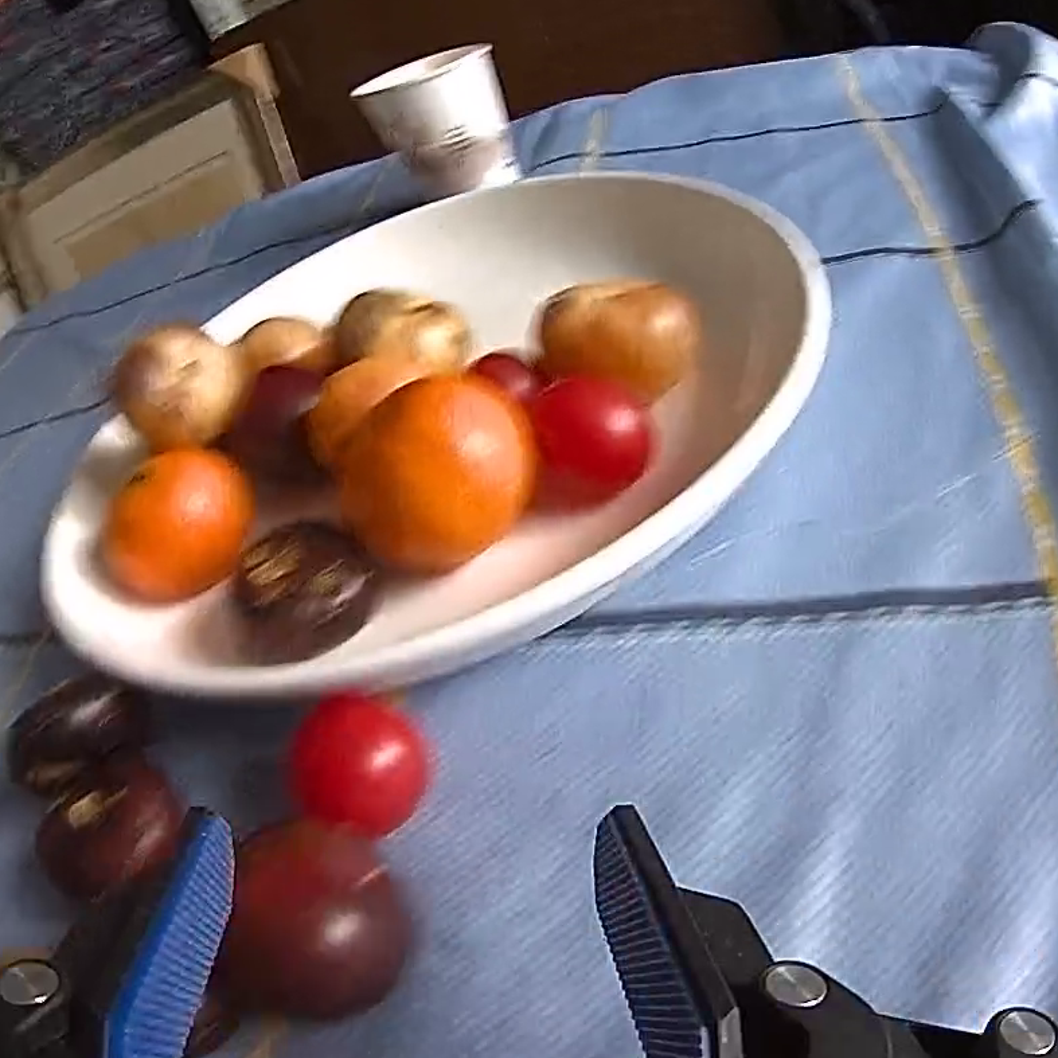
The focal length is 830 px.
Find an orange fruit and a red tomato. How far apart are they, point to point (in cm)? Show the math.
Orange fruit: at (437, 479), depth ~ 18.2 cm
Red tomato: at (355, 757), depth ~ 16.2 cm
Gap in the image plane ~ 6.0 cm
Depth gap = 18.2 - 16.2 = 2.0 cm
Total distance = sqrt(gap in the image plane**2 + depth gap**2) = sqrt(6.0**2 + 2.0**2) = 6.3 cm
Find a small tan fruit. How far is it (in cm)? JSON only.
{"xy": [176, 381], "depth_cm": 23.6}
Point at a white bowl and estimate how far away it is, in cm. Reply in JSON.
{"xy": [496, 254], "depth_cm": 31.4}
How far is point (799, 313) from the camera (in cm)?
18.4
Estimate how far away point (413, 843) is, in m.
0.172
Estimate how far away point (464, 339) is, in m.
0.252
